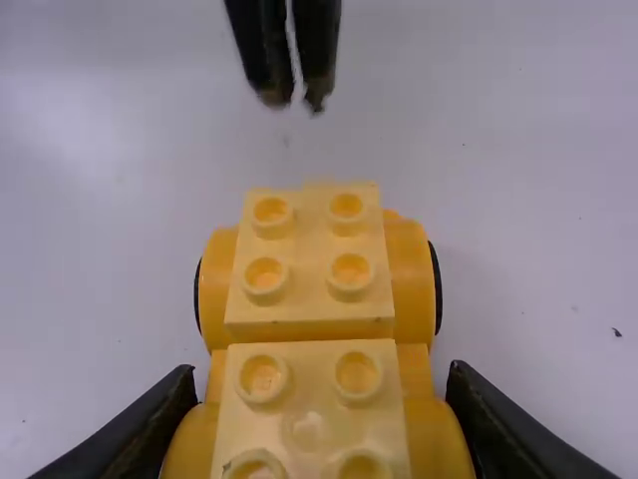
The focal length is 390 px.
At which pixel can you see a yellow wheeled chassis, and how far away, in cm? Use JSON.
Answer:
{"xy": [311, 289], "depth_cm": 7.4}

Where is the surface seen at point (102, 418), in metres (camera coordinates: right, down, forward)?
(-0.060, 0.048, 0.106)

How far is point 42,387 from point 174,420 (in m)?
0.063

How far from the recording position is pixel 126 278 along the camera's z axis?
132 mm

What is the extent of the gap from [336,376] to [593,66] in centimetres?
20.0

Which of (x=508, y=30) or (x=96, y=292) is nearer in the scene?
(x=96, y=292)

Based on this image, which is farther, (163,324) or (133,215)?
(133,215)

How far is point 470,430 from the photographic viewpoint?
76 millimetres

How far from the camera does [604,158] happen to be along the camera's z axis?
0.147 m

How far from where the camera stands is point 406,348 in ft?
0.275

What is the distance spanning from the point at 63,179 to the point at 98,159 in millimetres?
16

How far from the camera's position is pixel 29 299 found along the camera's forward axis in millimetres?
131

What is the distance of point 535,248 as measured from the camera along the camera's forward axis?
0.415 feet

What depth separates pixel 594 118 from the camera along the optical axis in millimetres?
160

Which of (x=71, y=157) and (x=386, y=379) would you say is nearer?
(x=386, y=379)

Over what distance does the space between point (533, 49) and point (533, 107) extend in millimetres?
48

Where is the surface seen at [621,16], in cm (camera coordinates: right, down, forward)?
(15.8, -11.9, 20.4)

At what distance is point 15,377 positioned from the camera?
115mm
